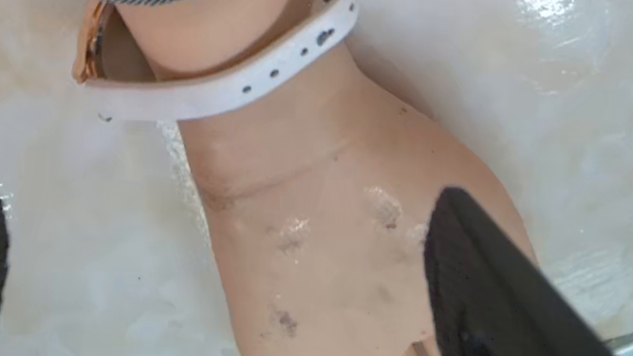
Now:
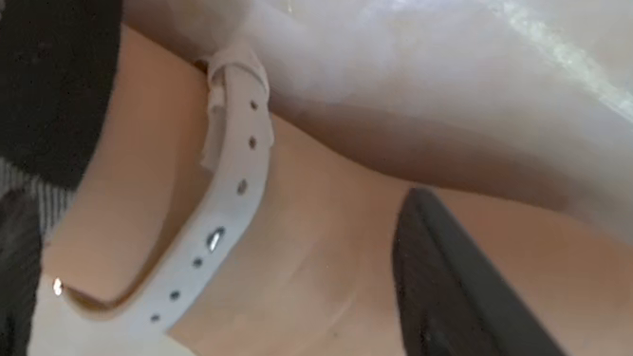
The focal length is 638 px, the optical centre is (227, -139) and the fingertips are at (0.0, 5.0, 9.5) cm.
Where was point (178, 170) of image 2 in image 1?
out of view
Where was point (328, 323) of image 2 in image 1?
[332, 147]
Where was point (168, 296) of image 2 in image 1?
[268, 73]
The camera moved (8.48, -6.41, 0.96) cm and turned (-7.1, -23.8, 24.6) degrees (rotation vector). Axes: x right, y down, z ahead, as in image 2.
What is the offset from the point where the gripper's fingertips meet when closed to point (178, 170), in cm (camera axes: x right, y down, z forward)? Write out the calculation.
In image 1: out of view, so can't triangulate
Estimated depth: about 11.9 cm
Right of the camera: about -0.9 cm
Down from the camera: about 5.4 cm
From the fingertips = (right, down, depth) - fingertips = (-0.9, 5.4, 11.9) - (0.0, 5.0, 9.5) = (-0.9, 0.4, 2.4) cm
Between the fingers? no
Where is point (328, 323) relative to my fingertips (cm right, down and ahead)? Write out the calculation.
In image 1: (332, 147)
Lens distortion: small
With the camera's turn undone = (332, 147) rotated by (7.1, 23.8, -24.6) degrees = (744, -35)
Shift in x = 744 - 328 = 416 px
Pixels from centre = 744 - 227 = 517 px
Depth = (focal length * move right - pixels from centre * move ahead) / shift = (638 * 8.48 - 517 * 0.96) / 416 = (5410.24 - 496.32) / 416 = 4913.92 / 416 = 11.8 cm
Right of the camera: about 1.9 cm
Down from the camera: about 8.0 cm
From the fingertips = (right, down, depth) - fingertips = (1.9, 8.0, 11.8) - (0.0, 5.0, 9.5) = (1.9, 3.0, 2.3) cm
Between the fingers? no
